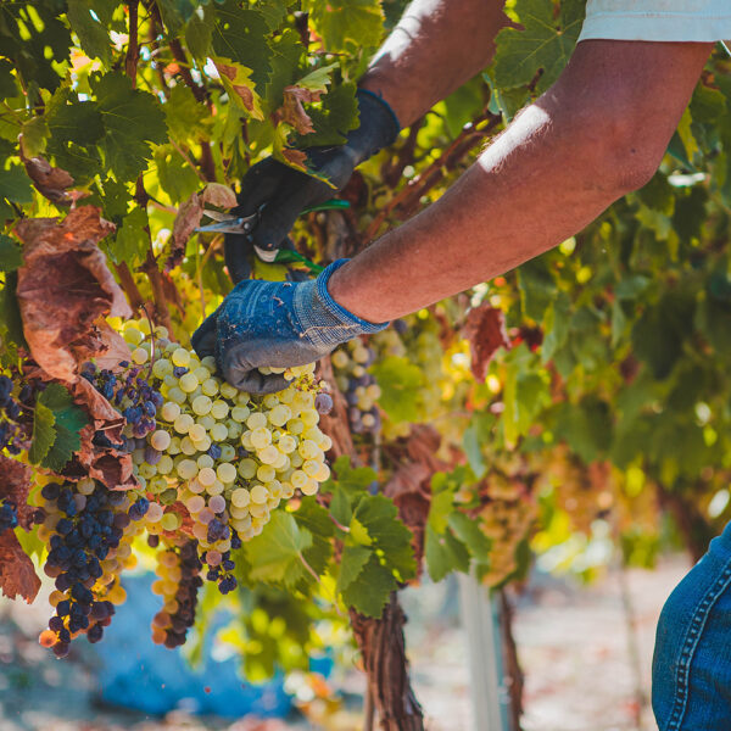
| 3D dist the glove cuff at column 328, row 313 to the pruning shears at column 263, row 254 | 0.2 m |
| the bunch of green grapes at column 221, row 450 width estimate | 0.2 m |
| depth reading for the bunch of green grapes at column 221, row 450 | 1.2 m |
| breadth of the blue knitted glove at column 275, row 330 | 0.1 m |
